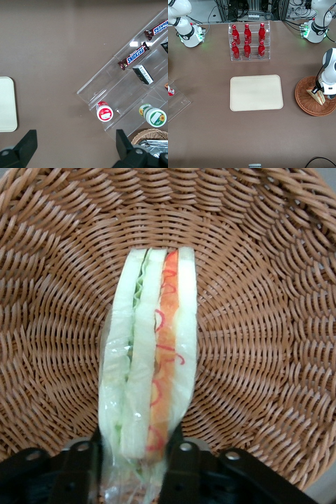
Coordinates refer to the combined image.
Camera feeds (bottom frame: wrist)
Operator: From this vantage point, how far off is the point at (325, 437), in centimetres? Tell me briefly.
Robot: About 18.8 centimetres from the camera.
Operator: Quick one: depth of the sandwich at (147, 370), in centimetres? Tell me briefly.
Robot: It's 13.6 centimetres away.
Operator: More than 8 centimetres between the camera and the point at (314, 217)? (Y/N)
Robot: Y
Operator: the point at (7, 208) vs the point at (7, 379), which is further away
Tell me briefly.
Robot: Probably the point at (7, 379).
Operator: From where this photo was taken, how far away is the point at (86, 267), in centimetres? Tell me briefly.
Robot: It's roughly 21.4 centimetres from the lens.
